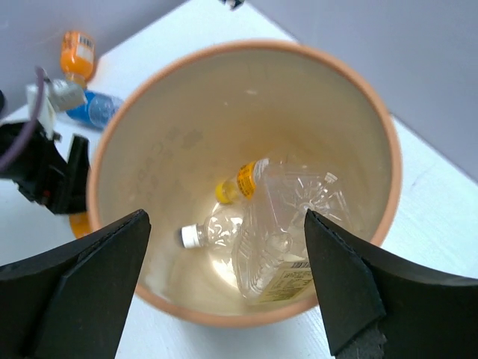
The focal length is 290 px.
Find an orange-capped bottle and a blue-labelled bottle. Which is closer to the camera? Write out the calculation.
Orange-capped bottle: pixel (77, 60), depth: about 61.1 cm
Blue-labelled bottle: pixel (100, 108), depth: about 54.2 cm
Comparison: 54.2 < 61.1
Closer to the camera: blue-labelled bottle
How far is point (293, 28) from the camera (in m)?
0.582
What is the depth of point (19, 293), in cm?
6.1
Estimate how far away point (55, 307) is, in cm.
7.3
